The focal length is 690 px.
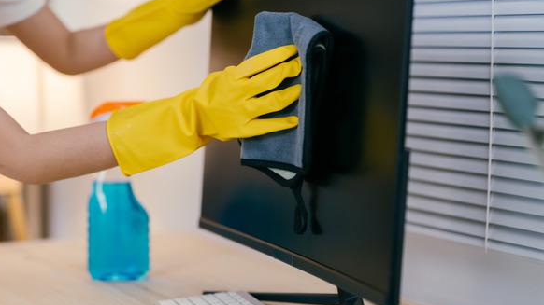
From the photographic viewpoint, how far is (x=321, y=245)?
0.98m

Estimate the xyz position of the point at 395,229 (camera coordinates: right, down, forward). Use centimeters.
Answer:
(15, 9, 83)

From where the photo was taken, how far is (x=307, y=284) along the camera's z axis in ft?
4.29

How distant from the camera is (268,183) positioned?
1103mm

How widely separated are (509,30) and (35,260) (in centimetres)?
102

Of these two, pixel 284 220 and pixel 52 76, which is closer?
pixel 284 220

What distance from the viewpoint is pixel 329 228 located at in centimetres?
96

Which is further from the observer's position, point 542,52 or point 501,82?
point 542,52

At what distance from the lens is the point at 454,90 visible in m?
1.19

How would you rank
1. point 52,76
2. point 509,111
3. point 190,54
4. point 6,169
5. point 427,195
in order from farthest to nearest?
1. point 52,76
2. point 190,54
3. point 427,195
4. point 6,169
5. point 509,111

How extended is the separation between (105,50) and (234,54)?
413 mm

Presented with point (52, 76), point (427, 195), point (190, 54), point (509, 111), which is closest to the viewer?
point (509, 111)

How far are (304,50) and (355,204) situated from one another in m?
0.21

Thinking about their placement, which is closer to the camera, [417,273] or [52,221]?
[417,273]

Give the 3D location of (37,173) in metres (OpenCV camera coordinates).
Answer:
(-0.36, 0.03, 1.04)

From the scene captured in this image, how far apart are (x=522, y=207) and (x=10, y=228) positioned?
196 cm

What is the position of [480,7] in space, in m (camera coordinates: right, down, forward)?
(0.34, -0.24, 1.15)

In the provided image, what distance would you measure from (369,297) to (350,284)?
50mm

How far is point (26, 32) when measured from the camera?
1519 millimetres

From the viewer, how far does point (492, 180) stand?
1153 mm

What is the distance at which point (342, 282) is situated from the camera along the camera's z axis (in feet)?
3.02

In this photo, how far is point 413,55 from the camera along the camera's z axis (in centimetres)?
126

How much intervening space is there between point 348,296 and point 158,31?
67cm
